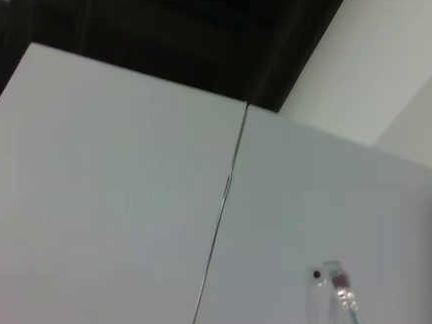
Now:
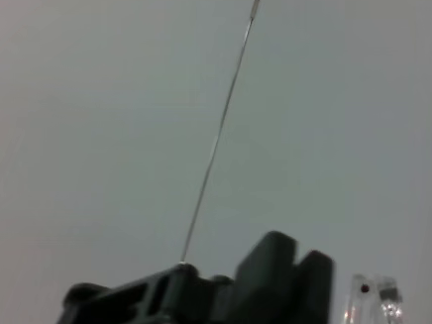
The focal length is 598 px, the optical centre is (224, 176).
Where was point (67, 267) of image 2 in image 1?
out of view
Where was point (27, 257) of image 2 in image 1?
out of view
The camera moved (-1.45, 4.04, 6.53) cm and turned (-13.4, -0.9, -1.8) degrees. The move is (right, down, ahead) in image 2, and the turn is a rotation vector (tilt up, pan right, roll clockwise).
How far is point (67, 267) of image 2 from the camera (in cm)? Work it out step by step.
Match in image 1: out of view, so can't triangulate
Estimated depth ≈ 59.5 cm
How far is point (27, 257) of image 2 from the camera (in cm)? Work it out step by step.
Match in image 1: out of view, so can't triangulate
Estimated depth ≈ 58.8 cm
